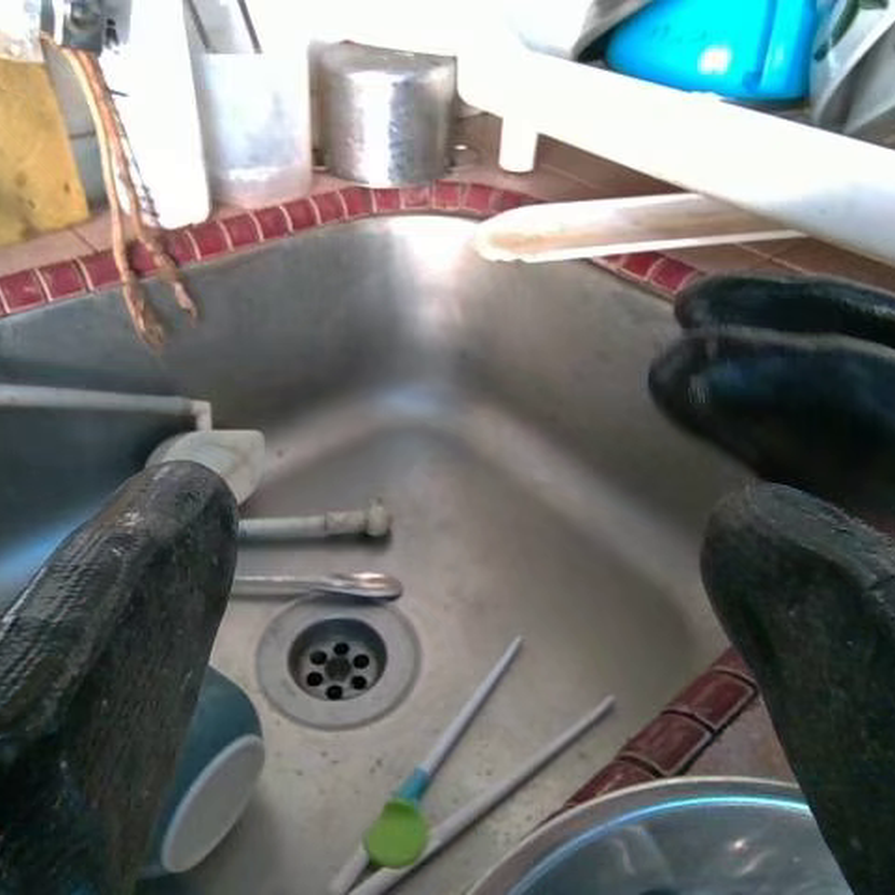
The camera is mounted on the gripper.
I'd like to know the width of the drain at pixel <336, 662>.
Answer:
83 millimeters
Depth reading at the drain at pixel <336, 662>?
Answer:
393 millimeters
